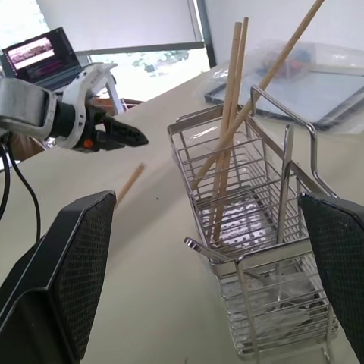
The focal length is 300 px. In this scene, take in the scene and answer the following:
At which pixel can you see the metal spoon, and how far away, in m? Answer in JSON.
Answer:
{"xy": [288, 178], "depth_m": 0.218}

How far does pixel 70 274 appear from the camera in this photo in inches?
2.41

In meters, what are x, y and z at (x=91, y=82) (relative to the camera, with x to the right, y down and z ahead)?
(-0.115, -0.126, 0.371)

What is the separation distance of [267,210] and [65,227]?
327mm

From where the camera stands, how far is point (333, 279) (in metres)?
0.083

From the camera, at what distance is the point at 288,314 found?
0.221 metres

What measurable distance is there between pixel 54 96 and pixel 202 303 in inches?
11.02

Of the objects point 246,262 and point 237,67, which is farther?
point 237,67

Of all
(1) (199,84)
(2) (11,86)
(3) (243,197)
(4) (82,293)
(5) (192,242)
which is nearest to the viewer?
(4) (82,293)

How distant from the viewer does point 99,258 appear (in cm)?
8.0

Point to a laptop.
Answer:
[39,55]

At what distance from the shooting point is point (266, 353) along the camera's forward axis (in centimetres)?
24.2

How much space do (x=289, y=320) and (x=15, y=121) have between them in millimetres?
312

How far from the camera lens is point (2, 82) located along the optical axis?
0.973 feet

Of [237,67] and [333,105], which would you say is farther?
[333,105]

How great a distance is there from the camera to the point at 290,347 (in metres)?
0.245

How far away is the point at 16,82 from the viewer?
30.2cm

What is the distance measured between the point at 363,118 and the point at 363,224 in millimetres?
510

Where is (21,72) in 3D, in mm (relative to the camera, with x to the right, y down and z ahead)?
(-771, -528, 1382)
